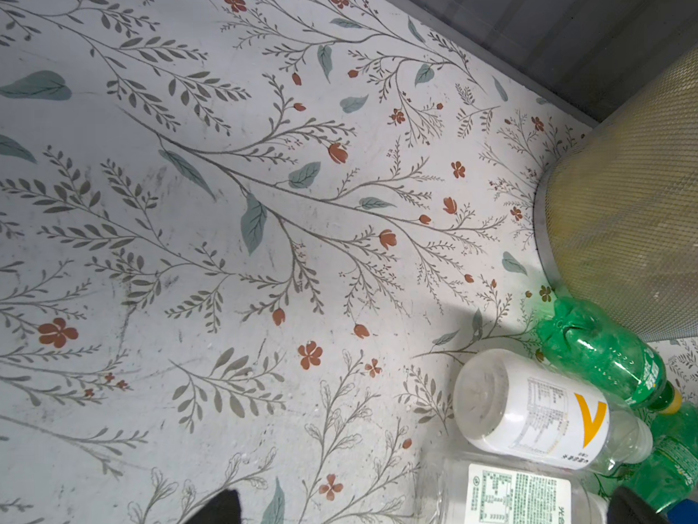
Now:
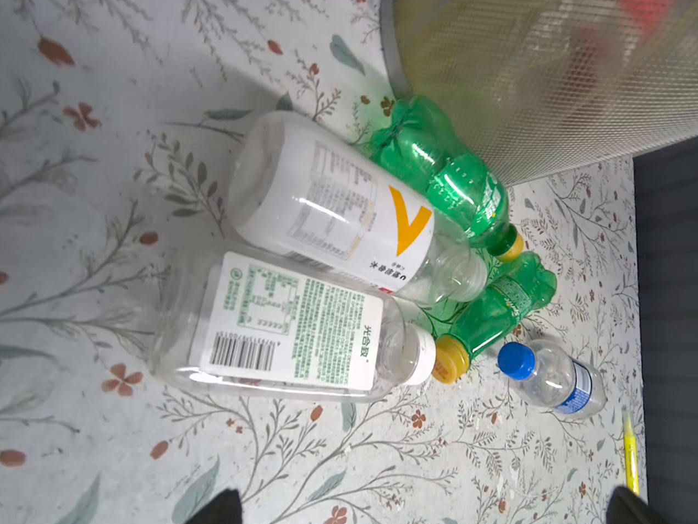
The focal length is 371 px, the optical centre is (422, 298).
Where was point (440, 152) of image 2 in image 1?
[604, 344]
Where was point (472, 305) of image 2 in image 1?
[641, 469]
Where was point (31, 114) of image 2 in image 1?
[351, 374]
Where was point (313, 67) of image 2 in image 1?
[493, 283]
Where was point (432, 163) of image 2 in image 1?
[596, 352]
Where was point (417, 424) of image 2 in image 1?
out of view
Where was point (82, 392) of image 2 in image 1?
out of view
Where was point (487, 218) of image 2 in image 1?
[648, 389]
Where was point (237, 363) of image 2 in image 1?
out of view
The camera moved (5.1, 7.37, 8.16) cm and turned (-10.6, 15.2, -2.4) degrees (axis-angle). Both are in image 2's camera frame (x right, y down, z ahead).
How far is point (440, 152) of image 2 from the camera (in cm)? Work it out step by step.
In image 1: (604, 344)
Lens distortion: small, but non-square pixels can throw off triangulation
Depth: about 25.4 cm
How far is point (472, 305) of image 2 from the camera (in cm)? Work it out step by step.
In image 1: (641, 469)
Lens distortion: small, but non-square pixels can throw off triangulation
Depth: about 29.4 cm
